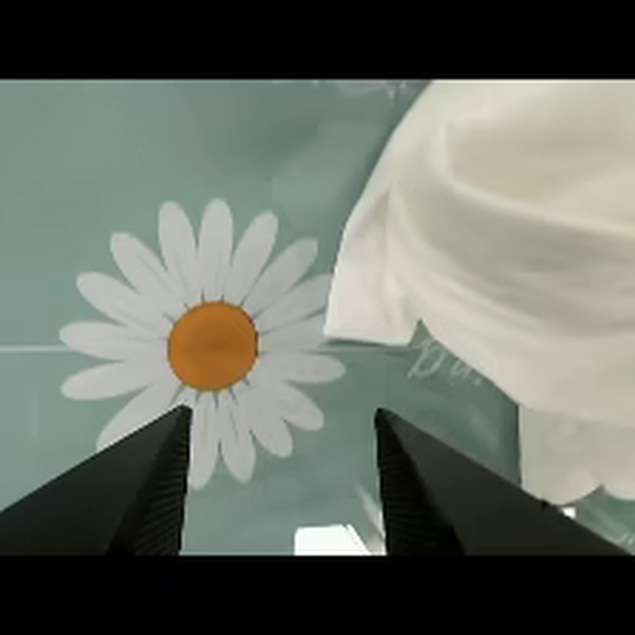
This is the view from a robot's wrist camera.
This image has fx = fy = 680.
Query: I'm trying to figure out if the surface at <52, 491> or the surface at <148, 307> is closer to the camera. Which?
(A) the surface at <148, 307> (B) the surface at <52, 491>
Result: (B)
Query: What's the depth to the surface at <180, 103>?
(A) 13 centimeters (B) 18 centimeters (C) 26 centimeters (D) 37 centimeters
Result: (C)
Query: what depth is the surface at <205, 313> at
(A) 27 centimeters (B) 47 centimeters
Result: (A)
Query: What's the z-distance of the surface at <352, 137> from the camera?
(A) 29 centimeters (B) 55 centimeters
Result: (A)
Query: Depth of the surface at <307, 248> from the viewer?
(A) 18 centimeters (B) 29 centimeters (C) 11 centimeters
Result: (B)
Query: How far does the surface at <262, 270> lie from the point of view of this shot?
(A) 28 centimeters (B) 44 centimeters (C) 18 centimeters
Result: (A)
